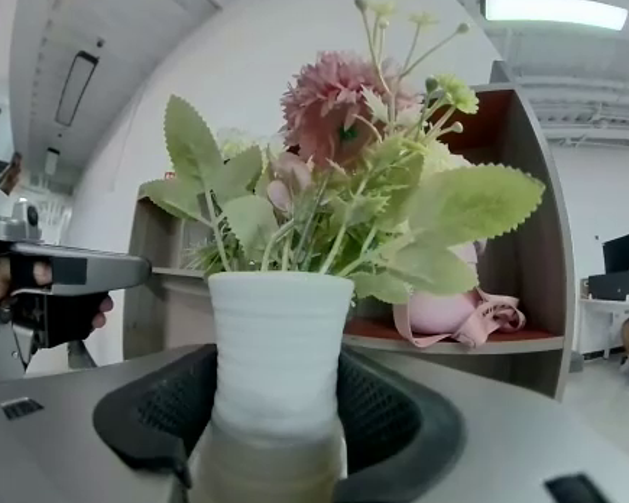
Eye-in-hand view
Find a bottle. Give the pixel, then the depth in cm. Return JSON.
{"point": null, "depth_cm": null}
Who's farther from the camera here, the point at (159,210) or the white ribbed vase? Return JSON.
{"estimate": "point at (159,210)"}
